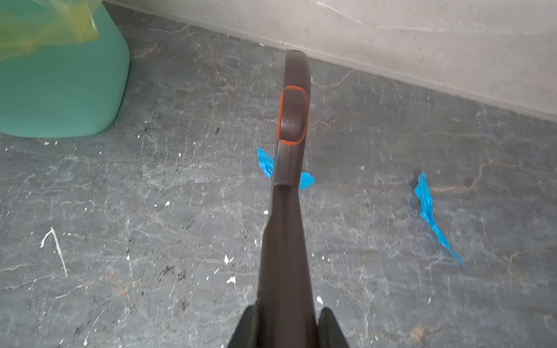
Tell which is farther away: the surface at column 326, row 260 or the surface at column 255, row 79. the surface at column 255, row 79
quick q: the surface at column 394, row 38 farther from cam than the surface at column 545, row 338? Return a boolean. true
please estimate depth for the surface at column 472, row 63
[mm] ~385 millimeters
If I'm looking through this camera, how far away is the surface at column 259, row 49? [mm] ~457 millimeters
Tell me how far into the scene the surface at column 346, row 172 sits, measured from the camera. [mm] ~377 millimeters
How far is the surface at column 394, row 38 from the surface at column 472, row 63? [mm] ~123 millimeters
